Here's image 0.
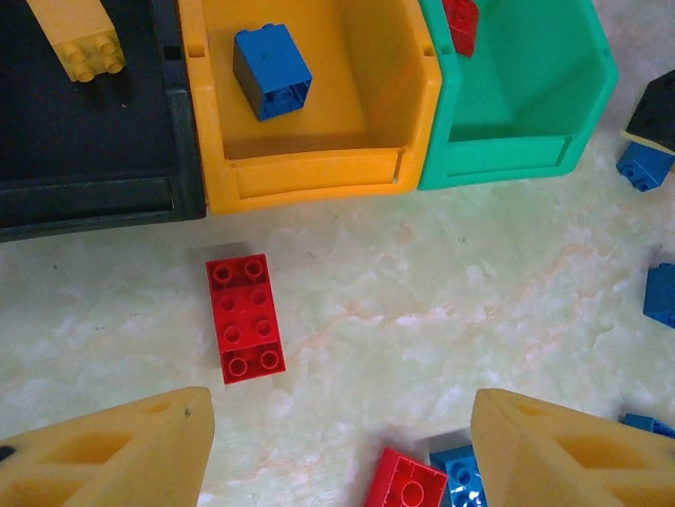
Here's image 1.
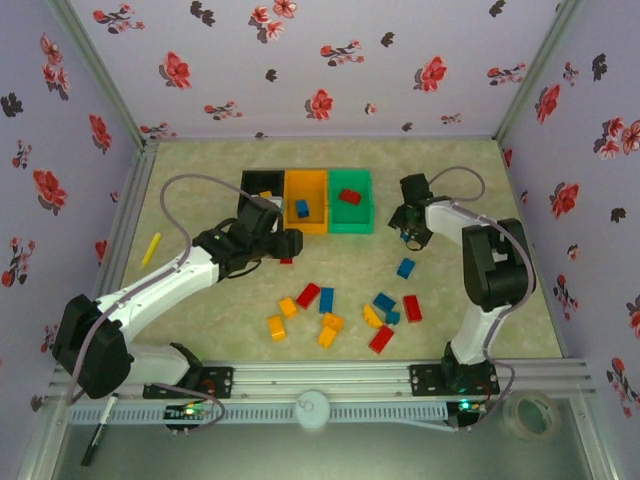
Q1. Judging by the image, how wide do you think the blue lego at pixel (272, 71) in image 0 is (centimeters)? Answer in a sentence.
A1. That'd be about 4.2 centimeters.

